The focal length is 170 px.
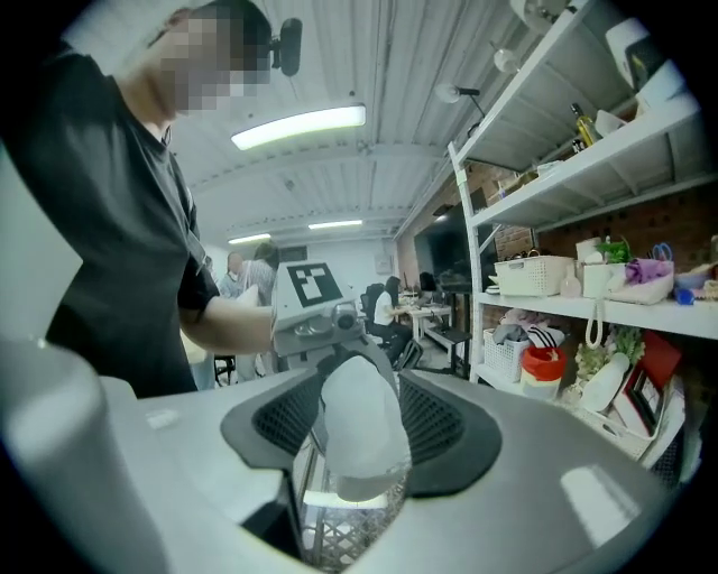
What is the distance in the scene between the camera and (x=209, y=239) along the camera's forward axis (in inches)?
126.57

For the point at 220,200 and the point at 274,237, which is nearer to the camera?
the point at 220,200

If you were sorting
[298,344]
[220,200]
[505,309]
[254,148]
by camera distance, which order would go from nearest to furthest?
[298,344] → [505,309] → [254,148] → [220,200]

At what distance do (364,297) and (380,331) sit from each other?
779 mm

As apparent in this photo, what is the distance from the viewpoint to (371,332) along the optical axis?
243.8 centimetres

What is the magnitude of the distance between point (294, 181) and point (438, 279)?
2.586m

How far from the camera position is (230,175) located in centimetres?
177.4

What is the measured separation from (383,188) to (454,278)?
2.364 meters

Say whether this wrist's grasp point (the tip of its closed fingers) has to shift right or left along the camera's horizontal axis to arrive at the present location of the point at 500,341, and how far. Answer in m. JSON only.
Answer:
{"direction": "right", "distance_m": 0.650}

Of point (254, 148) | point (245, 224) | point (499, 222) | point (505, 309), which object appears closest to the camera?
point (499, 222)

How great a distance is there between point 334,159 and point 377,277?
10.485ft

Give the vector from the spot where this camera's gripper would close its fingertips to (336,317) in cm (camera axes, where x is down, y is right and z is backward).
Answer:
(-2.2, -1.5, -6.3)

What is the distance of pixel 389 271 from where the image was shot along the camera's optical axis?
180.24 inches

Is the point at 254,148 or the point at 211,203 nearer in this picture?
the point at 254,148

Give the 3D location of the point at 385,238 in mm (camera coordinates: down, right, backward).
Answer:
(-1362, 756, -4529)

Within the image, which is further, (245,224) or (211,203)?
(245,224)

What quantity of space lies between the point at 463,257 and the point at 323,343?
136.3 cm

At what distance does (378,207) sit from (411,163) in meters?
1.597

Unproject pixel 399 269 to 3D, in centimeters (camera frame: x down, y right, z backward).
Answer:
(-49.3, 116.1, -457.8)

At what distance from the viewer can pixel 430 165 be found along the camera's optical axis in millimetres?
2146

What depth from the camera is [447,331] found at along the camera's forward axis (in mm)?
1488

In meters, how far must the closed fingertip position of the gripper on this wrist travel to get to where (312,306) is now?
0.074

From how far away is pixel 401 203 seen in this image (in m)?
3.487

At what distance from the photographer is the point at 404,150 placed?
5.671ft

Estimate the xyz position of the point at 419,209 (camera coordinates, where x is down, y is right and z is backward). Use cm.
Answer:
(-152.7, 118.7, -300.7)

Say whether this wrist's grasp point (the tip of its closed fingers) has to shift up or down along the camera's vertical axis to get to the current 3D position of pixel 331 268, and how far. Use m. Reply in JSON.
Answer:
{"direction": "up", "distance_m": 0.075}

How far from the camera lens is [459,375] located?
1.510 m
